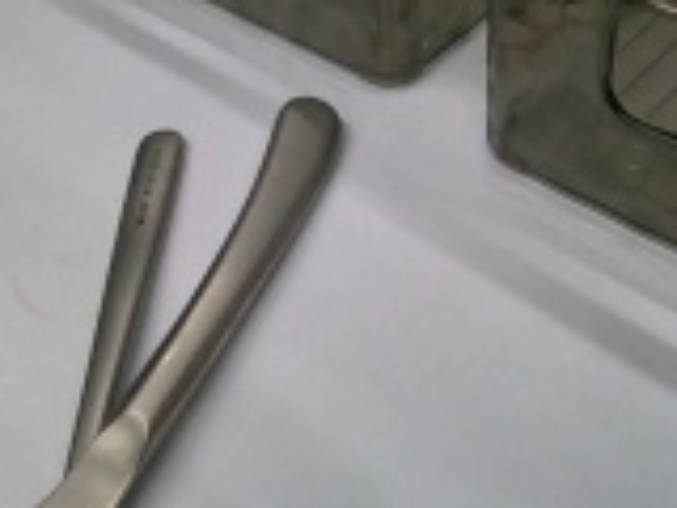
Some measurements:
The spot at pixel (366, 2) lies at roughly 9.4in from the camera.
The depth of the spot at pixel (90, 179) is 9.5in.
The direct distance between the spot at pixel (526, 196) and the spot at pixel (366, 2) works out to 2.6in.
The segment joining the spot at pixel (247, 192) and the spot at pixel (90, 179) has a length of 1.7in.
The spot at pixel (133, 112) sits 10.2in from the camera.
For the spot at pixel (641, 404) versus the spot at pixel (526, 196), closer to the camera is the spot at pixel (641, 404).
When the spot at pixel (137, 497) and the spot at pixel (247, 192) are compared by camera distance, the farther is the spot at pixel (247, 192).
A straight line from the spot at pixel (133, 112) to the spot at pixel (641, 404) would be 6.1in long.
